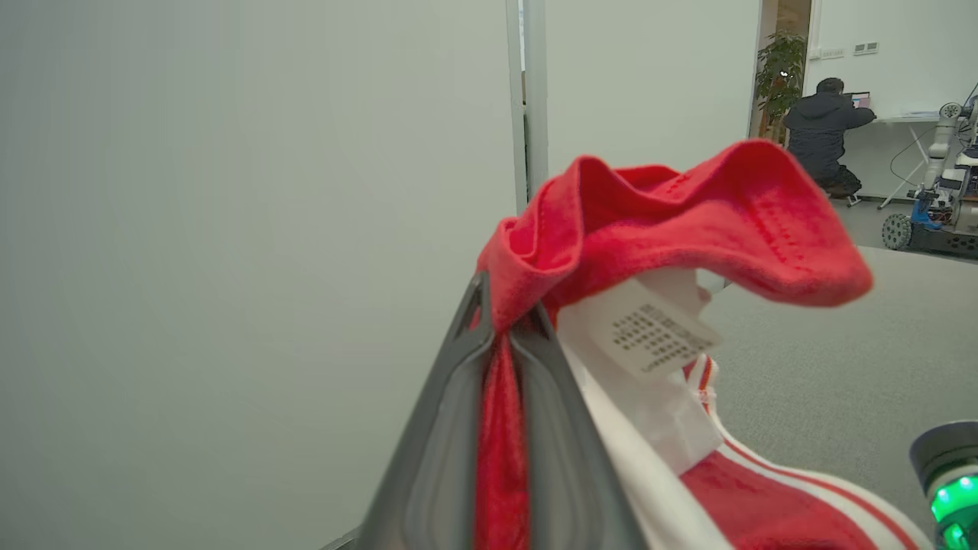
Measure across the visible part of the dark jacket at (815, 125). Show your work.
Physical span: about 45.2 cm
Endpoints: (791, 108), (843, 144)
Span in pixels = sqrt((843 - 791)^2 + (144 - 108)^2) = 63 px
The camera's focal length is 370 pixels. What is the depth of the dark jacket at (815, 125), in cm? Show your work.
Distance from the camera = focal length * physical span / span in pixels = 370 * 45.2 / 63 = 265.5 cm
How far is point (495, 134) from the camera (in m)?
0.663
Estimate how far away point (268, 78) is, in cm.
44.2
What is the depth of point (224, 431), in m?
0.515
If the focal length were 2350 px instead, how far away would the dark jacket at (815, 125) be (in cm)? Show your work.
Distance from the camera = focal length * physical span / span in pixels = 2350 * 45.2 / 63 = 1686.0 cm
